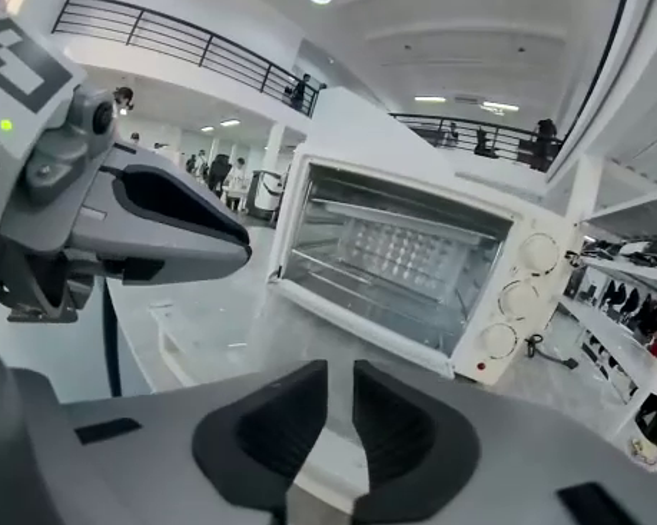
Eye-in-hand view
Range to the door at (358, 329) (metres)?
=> 0.333 m.
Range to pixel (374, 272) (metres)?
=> 0.566 m.
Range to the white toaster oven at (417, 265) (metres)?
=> 0.516 m.
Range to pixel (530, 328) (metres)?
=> 0.214 m.
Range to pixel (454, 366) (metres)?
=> 0.276 m.
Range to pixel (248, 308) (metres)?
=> 0.338 m.
